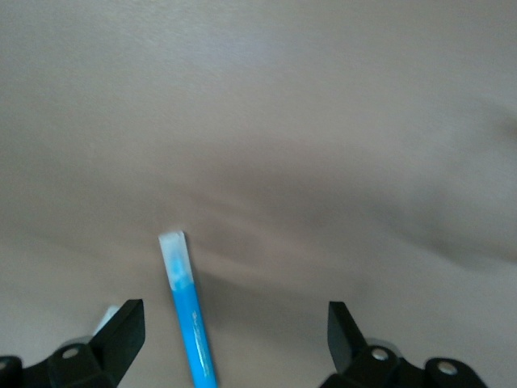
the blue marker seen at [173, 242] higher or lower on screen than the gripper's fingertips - Higher.
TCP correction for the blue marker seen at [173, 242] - Left 4 cm and up 3 cm.
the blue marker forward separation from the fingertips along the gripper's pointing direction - 3 cm.
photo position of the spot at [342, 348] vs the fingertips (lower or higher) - Lower.
